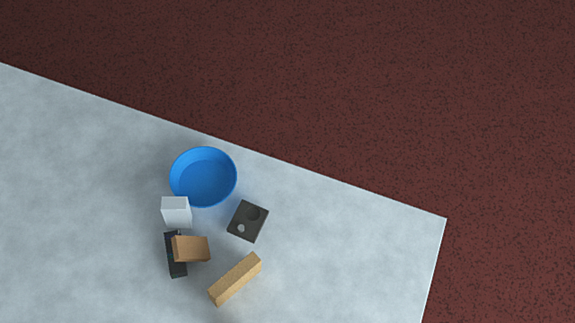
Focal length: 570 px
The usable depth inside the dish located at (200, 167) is 0.033 m.
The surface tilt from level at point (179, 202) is 0 degrees.
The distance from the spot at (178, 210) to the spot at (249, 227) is 0.160 m.
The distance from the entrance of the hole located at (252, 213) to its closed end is 0.005 m.
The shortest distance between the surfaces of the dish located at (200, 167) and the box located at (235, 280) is 0.130 m.
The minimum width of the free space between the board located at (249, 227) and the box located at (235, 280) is 0.037 m.
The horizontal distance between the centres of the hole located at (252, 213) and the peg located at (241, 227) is 0.041 m.
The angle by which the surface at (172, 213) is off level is 88 degrees.
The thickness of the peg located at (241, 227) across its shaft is 0.014 m.
